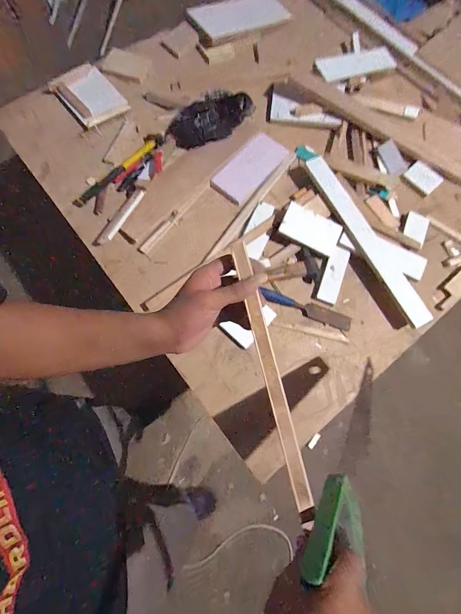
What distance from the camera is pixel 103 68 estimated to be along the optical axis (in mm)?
818

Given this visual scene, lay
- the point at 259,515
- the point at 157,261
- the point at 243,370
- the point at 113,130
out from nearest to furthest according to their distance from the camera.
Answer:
1. the point at 259,515
2. the point at 243,370
3. the point at 157,261
4. the point at 113,130

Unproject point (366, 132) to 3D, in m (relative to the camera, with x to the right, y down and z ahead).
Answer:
(0.364, -0.468, 0.810)

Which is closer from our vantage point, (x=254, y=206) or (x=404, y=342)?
(x=404, y=342)

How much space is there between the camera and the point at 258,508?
1.813 ft

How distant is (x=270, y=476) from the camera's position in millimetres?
586

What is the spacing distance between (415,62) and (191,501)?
4.351 feet

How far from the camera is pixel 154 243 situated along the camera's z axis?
74.5cm

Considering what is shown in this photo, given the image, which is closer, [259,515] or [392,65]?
[259,515]

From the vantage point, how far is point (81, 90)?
0.80m

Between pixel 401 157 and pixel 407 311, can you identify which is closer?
pixel 407 311

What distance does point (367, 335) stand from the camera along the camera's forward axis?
70.7 centimetres

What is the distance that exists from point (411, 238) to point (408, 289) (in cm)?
14.4

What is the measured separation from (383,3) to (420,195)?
65.3 centimetres

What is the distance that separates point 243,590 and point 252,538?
69 millimetres

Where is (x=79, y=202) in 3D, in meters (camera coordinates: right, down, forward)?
(-0.377, -0.261, 0.756)

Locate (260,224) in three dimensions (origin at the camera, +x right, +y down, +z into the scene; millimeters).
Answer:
(75, -210, 766)

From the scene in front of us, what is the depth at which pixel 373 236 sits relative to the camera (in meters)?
0.76

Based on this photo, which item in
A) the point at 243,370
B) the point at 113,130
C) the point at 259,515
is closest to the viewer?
the point at 259,515

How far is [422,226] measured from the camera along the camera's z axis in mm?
765

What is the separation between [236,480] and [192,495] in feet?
0.30

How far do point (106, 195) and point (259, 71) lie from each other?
631mm

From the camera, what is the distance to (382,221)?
2.556 ft
